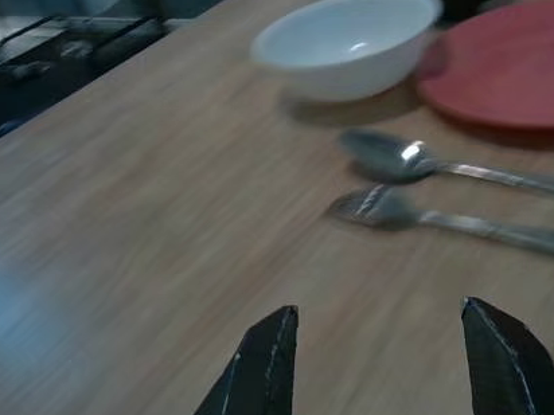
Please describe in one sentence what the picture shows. A slightly blurred view shows a white bowl, a red plate, a spoon and a fork on a light brown tabletop, with two dark gripper fingers at the bottom edge.
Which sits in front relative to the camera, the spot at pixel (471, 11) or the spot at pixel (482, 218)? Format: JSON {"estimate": "spot at pixel (482, 218)"}
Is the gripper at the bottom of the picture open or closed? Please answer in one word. Open
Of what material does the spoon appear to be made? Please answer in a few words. Shiny, silver-coloured metal
